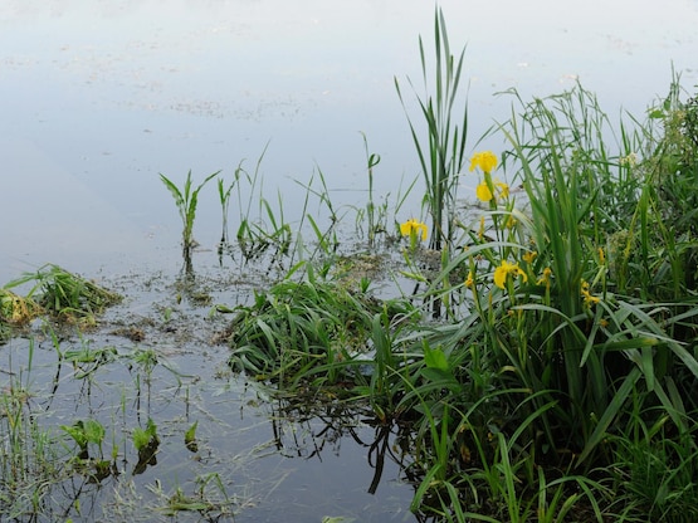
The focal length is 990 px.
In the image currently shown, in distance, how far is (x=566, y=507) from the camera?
7.80 feet

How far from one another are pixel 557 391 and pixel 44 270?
257 cm

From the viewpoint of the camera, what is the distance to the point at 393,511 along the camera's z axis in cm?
261

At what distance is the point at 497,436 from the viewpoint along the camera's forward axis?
2649 millimetres

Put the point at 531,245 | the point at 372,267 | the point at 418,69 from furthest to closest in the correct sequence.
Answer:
the point at 418,69
the point at 372,267
the point at 531,245

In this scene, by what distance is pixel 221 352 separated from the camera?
3476 mm

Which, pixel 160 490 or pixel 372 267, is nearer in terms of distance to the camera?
pixel 160 490

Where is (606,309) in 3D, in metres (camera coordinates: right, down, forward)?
(0.62, 0.12, 2.39)

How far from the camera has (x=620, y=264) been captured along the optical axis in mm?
2703

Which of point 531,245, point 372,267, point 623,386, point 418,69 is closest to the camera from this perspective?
point 623,386

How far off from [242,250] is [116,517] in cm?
211

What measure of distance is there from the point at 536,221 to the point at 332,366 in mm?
815

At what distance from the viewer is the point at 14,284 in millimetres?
3664

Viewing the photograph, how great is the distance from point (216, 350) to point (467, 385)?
1101 millimetres

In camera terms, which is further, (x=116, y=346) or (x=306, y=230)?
(x=306, y=230)

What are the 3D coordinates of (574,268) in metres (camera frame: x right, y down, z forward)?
(0.56, 0.02, 2.46)

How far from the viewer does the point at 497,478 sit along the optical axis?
2.48 meters

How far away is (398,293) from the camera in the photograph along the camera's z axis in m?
4.05

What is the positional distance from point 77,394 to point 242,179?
222cm

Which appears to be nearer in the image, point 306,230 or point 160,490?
point 160,490

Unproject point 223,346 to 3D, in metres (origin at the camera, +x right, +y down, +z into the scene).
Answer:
(-0.45, 0.30, 3.52)

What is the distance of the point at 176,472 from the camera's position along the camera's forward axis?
2.73 meters

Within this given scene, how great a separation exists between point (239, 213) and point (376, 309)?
4.90 ft
